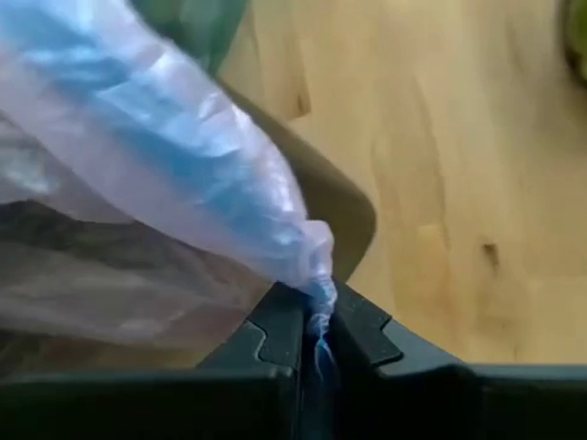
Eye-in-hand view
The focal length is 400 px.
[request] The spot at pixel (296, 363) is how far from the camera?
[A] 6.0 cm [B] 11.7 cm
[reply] [A]
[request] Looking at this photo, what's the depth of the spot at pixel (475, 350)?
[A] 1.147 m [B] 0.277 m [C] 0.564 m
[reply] [B]
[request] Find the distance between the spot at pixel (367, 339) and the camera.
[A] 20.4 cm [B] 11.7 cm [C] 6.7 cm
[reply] [C]
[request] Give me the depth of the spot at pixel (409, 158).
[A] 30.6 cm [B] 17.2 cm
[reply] [A]
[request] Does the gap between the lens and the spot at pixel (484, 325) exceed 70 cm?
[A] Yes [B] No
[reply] [B]
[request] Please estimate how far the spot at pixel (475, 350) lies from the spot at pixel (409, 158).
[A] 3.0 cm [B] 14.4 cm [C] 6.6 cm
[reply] [B]
